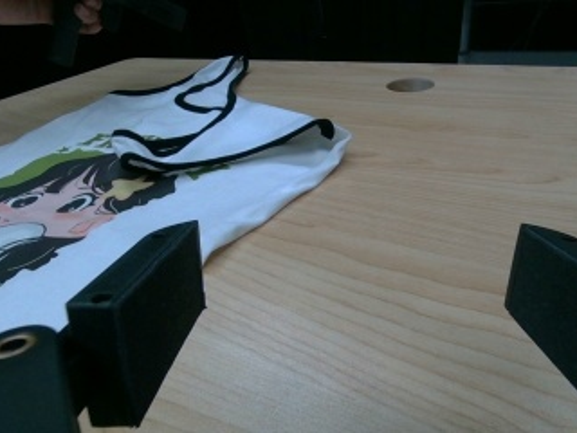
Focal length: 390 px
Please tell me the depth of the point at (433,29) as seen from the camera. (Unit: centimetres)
Looks like 179.6 cm.

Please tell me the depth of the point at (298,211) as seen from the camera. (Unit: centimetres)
Looks like 23.7 cm.

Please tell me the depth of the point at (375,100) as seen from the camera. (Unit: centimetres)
Looks like 38.1 cm.

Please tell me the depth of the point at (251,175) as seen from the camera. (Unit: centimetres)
Looks like 28.0 cm.

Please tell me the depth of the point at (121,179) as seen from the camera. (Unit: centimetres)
Looks like 30.4 cm.

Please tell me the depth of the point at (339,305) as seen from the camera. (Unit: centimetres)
Looks like 17.1 cm.

